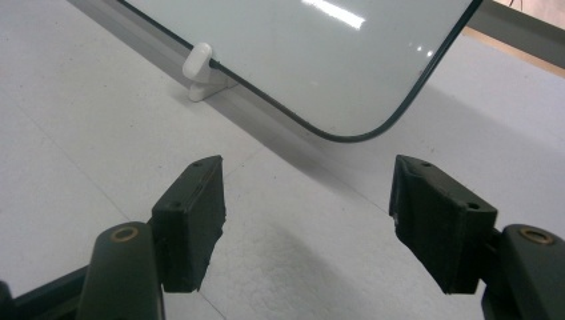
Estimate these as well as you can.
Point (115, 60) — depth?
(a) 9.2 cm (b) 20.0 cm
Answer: b
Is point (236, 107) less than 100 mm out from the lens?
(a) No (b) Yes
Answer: a
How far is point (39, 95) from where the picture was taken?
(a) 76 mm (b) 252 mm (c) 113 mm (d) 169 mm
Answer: d
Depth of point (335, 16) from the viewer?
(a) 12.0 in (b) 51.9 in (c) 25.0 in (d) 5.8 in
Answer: d
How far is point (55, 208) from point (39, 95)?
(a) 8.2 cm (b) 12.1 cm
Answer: a
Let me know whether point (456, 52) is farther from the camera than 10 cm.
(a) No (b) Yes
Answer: b
